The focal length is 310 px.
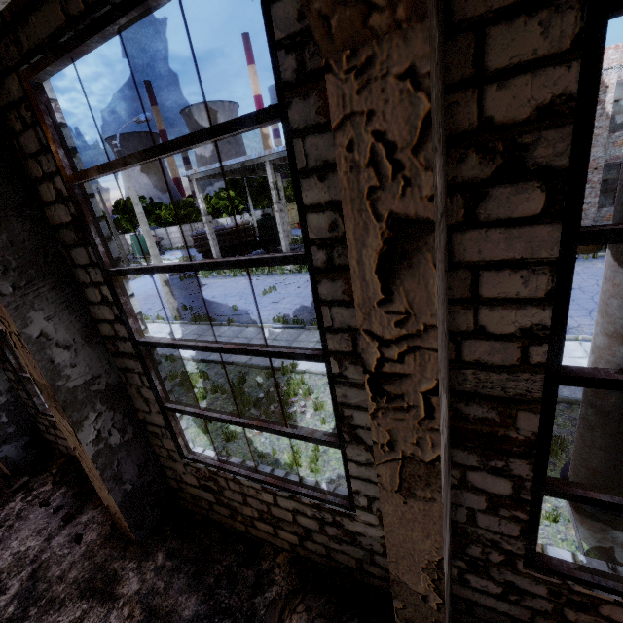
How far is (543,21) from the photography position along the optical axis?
4.91 ft

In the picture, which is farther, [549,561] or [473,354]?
[549,561]

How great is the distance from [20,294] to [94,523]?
445cm

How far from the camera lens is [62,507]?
6.00 meters

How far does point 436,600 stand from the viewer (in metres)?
2.32

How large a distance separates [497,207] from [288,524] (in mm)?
4568

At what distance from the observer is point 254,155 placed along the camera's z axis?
21.0 meters

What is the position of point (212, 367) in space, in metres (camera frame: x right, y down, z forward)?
(-3.62, 2.05, 11.41)

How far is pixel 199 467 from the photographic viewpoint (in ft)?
15.6

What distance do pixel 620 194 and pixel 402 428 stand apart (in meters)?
2.66

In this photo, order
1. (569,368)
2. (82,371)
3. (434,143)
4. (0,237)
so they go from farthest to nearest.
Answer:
1. (82,371)
2. (0,237)
3. (569,368)
4. (434,143)

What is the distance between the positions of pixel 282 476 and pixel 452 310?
3394mm

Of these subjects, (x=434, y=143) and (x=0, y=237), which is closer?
(x=434, y=143)

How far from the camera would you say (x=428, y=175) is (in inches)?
49.4

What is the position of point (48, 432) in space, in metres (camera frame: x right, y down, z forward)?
(-6.07, 2.79, 7.18)

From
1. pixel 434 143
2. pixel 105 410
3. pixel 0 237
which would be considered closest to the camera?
pixel 434 143

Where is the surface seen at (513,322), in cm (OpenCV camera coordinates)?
(135, 7, 209)

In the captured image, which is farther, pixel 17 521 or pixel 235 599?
pixel 17 521

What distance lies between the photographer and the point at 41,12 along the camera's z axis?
2682 millimetres

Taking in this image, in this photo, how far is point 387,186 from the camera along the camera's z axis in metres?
1.33

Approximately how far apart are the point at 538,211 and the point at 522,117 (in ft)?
1.69

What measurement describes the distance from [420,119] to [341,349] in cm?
192

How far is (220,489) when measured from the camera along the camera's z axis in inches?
187
